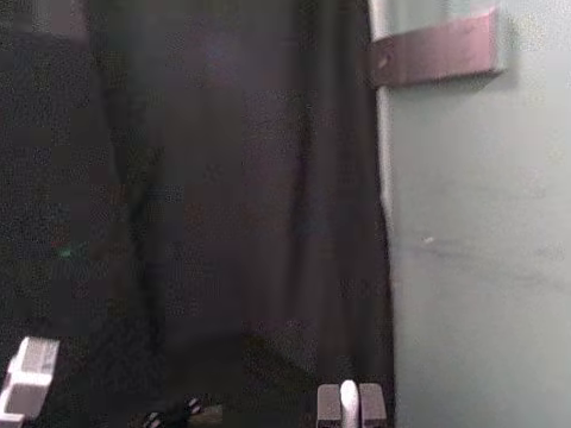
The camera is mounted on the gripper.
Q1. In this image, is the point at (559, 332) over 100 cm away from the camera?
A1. No.

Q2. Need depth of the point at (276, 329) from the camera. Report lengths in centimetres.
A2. Maybe 100.1 cm.

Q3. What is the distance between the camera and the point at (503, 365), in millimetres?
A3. Depth: 802 mm.

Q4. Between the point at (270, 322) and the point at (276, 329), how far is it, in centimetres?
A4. About 2.1 cm.

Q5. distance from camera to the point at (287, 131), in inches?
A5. Depth: 36.3 in.

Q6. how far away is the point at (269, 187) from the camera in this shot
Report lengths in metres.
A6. Close to 0.936 m.

